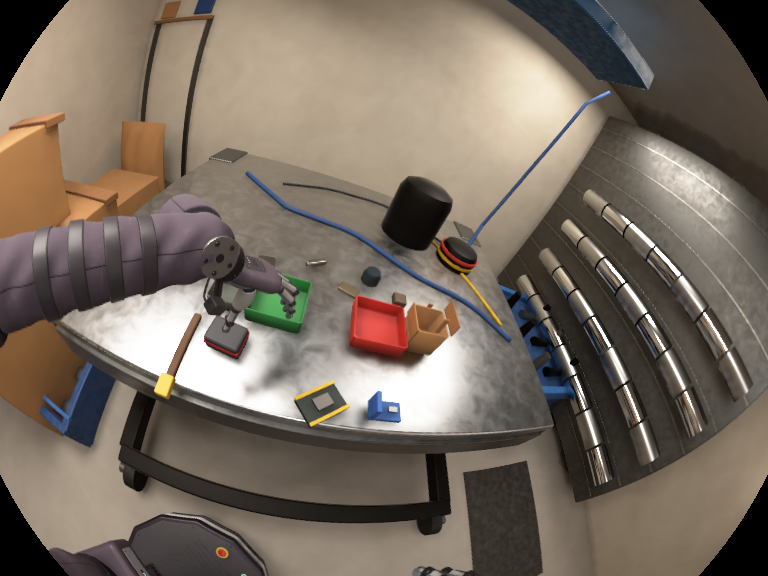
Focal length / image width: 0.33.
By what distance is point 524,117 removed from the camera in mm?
1670

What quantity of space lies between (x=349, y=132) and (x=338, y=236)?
1.360 meters

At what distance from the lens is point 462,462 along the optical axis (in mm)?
1331

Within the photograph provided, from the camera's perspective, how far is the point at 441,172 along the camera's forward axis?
208.5 cm

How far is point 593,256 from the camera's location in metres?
1.486

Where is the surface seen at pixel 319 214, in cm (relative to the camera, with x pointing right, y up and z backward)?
(-27.8, 31.7, -105.4)

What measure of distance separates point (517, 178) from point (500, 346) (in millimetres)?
1924

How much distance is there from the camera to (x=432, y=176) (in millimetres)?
2112

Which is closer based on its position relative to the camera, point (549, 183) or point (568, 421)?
point (568, 421)

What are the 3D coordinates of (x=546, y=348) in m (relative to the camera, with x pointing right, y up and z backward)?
(1.349, -0.502, -1.802)

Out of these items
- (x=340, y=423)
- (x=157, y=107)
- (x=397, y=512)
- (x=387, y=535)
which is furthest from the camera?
(x=157, y=107)

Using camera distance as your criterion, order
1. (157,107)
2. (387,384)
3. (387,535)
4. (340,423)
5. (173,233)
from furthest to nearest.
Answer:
1. (157,107)
2. (387,535)
3. (387,384)
4. (340,423)
5. (173,233)

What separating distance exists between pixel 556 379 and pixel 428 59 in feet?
8.656

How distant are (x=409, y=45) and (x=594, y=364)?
2.788 m

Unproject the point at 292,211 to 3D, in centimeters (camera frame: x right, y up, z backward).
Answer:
(-37.4, 31.3, -97.6)

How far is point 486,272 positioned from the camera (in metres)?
1.310

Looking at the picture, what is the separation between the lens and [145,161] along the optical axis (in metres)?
1.335

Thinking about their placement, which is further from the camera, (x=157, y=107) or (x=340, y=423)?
(x=157, y=107)

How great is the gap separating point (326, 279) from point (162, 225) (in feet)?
2.091

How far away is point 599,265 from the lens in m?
1.422

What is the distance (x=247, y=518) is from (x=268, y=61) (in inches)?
114.81

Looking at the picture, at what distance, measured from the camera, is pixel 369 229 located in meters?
1.124

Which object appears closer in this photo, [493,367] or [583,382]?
[493,367]
